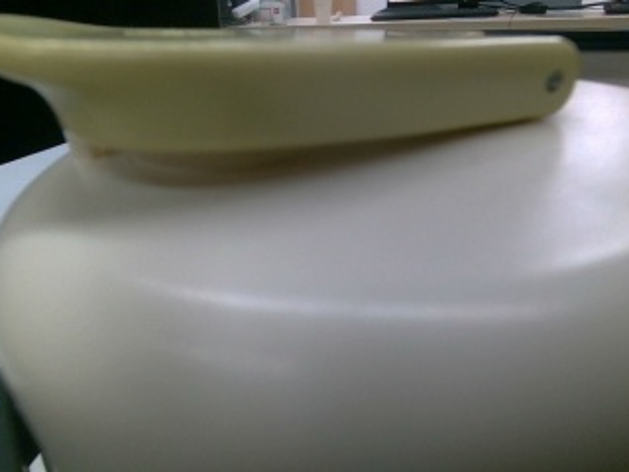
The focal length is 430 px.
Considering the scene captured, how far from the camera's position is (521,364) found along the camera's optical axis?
4.2cm

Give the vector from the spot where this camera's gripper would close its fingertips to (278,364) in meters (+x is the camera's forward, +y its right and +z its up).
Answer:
(-0.069, -0.015, -0.007)

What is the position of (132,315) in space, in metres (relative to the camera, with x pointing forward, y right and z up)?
(0.049, -0.021, -0.009)

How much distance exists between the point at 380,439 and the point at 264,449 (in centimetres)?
1.1

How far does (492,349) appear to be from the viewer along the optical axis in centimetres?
4.3

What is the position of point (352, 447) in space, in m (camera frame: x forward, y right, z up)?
(0.041, 0.004, -0.020)

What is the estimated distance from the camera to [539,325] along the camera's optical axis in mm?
44

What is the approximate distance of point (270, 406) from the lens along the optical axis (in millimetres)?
42

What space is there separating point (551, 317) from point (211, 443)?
0.122ft

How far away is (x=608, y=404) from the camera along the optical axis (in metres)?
0.042

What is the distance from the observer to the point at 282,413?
0.137 ft

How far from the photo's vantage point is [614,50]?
1152 mm

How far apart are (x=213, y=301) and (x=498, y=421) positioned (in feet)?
0.104

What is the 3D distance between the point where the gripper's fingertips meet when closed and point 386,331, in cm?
6.9

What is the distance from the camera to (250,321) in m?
0.046

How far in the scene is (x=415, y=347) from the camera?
0.043m

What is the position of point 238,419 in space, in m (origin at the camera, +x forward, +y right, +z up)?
(0.042, -0.007, -0.018)
